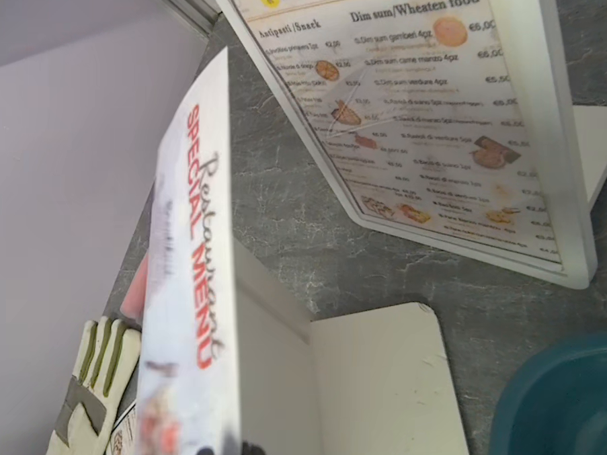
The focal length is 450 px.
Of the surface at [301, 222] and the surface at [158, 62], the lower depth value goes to the surface at [301, 222].
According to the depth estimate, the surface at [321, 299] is 393 millimeters from the camera.
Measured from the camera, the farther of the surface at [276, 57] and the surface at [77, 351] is the surface at [77, 351].
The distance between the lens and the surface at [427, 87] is 227 millimeters.
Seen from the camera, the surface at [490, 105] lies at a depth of 217 millimeters.
